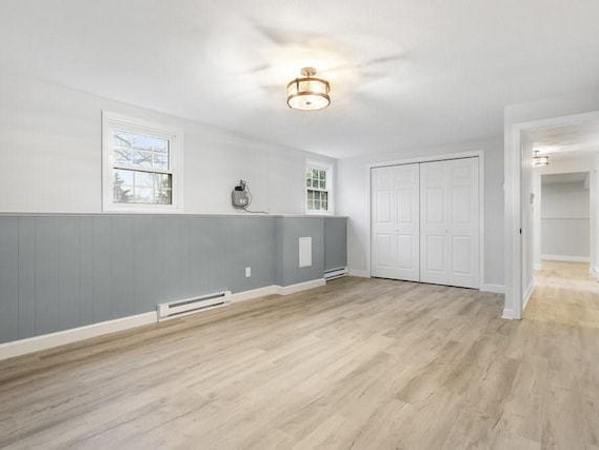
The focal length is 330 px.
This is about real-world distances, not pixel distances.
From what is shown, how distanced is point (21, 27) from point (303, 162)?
428 centimetres

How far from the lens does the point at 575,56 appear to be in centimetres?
256

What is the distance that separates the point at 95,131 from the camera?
3.50 metres

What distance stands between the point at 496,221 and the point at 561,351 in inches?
106

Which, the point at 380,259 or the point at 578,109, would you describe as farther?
the point at 380,259

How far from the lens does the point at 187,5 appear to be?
2.05m

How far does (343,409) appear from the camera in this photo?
1.94 meters

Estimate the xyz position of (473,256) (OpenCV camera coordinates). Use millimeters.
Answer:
(2827, 514, 5289)

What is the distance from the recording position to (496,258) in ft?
16.5

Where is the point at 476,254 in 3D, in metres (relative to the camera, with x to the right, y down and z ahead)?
(2.86, 0.48, 5.26)

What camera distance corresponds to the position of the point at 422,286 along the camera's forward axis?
5.57 metres

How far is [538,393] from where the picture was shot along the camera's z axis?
208cm

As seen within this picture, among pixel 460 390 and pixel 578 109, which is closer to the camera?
pixel 460 390

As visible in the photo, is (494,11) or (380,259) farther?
(380,259)

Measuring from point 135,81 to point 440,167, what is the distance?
468 centimetres

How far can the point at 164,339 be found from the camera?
318 centimetres

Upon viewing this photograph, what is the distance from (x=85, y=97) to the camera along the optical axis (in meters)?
3.42

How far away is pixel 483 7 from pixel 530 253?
432 cm

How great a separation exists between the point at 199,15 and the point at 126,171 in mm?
2258

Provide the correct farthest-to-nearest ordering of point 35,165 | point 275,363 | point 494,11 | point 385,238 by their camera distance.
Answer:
point 385,238 > point 35,165 > point 275,363 > point 494,11

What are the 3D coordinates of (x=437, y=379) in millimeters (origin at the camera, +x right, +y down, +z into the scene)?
(963, 1079, 2277)

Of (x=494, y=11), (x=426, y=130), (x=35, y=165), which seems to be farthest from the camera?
(x=426, y=130)

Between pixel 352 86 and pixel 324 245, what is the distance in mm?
3385
